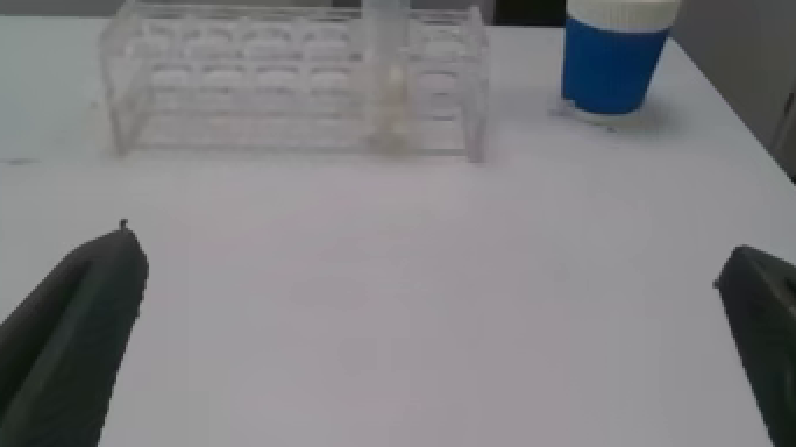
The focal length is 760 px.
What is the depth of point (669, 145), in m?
0.514
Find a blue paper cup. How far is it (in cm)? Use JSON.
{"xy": [620, 24], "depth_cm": 48.6}
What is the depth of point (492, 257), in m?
0.411
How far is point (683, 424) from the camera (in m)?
0.322
